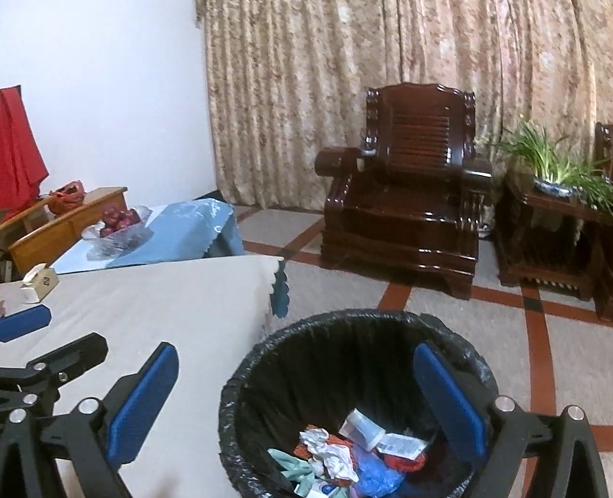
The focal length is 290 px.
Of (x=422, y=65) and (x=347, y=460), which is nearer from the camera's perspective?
(x=347, y=460)

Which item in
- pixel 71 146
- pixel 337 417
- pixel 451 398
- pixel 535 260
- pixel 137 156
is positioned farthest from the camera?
pixel 137 156

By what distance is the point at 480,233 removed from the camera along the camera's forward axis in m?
1.732

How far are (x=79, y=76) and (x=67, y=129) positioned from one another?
0.402 metres

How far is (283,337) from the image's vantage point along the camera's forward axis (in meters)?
0.408

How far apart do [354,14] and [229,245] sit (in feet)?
5.918

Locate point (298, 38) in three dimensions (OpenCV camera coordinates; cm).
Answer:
(-4.9, -164.3, 186.4)

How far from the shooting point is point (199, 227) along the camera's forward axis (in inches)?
40.02

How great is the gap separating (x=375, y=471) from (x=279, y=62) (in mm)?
2513

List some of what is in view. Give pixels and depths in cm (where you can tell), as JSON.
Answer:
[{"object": "black bag", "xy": [343, 323], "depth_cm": 43.6}, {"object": "tissue box", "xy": [38, 284]}, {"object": "trash", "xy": [343, 450], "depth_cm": 41.2}, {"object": "beige cloth", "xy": [153, 306], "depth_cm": 54.4}]

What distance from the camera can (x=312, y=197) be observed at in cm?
243.9

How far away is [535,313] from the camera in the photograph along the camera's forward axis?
1.058 meters

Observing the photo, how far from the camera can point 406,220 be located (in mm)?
1267

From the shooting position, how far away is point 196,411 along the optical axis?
326 mm

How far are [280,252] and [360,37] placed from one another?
160.6cm

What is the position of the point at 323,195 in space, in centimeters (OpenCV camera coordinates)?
(14.4, -44.0, 239.0)

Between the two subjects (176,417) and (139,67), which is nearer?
(176,417)

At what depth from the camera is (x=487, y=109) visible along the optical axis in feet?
4.820
